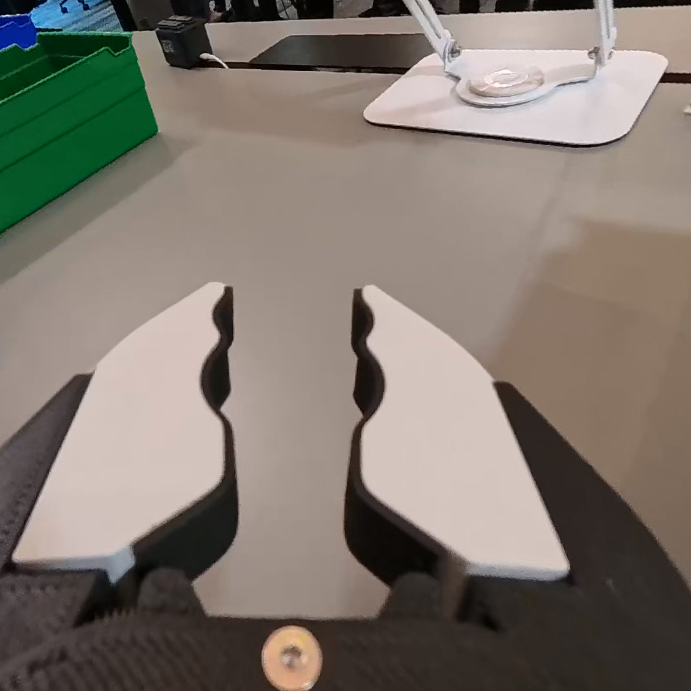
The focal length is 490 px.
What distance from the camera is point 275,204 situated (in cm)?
39.8

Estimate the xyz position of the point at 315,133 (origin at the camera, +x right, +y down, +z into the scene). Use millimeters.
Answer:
(-32, -211, 472)

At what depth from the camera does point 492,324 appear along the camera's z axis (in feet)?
0.925

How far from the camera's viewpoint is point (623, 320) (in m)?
0.271

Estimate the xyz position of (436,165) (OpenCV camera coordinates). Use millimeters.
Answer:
(71, -147, 398)

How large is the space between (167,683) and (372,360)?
0.065m

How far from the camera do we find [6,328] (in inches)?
13.57

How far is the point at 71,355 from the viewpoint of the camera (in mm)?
316

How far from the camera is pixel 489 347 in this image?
0.896 ft

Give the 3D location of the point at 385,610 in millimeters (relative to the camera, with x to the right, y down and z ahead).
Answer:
(4, 31, 61)

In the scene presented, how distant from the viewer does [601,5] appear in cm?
35.7

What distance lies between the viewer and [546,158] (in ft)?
1.246

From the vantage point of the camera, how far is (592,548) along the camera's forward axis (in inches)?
2.82
